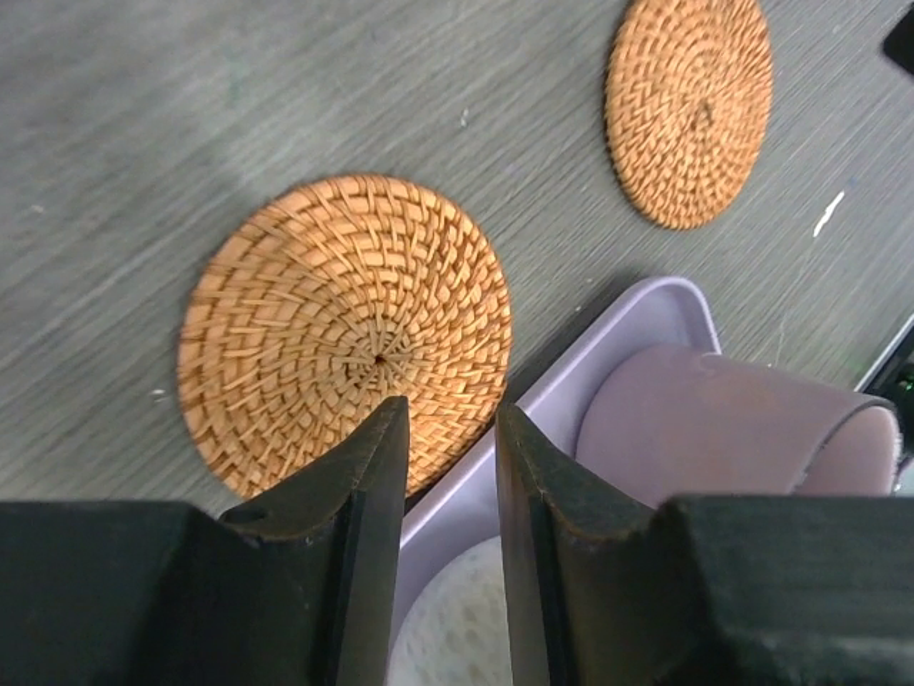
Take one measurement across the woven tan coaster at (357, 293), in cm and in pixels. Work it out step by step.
Real size ~ 10.2 cm
Edges: (182, 338), (511, 332)
Apparent size = sqrt((511 - 182)**2 + (338 - 332)**2) = 329 px
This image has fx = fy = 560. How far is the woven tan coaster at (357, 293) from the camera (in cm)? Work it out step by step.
Depth = focal length * real size / apparent size = 560 * 10.2 / 329 = 17.4 cm
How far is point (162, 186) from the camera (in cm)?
13.1
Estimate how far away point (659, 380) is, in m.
0.214
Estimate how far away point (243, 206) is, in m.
0.142
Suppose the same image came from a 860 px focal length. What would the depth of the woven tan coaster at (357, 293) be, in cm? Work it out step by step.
Depth = focal length * real size / apparent size = 860 * 10.2 / 329 = 26.7 cm
